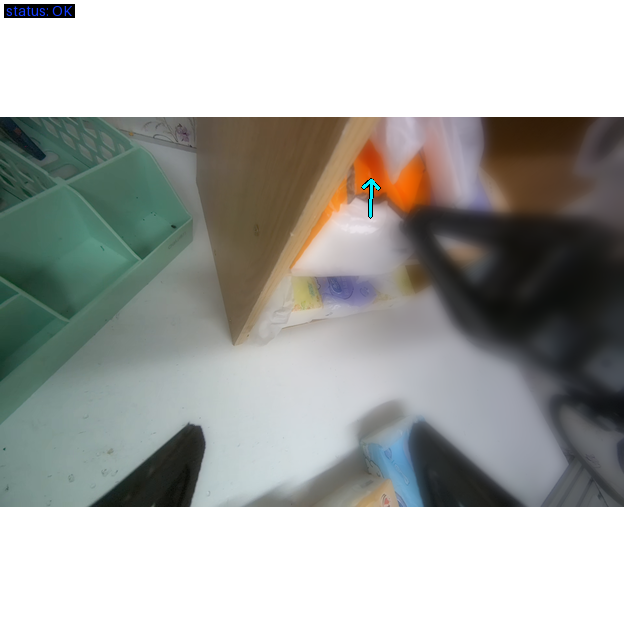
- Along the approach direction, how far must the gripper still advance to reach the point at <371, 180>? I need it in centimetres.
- about 8.8 centimetres
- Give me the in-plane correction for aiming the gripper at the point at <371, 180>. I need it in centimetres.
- right by 3.8 centimetres / up by 9.3 centimetres
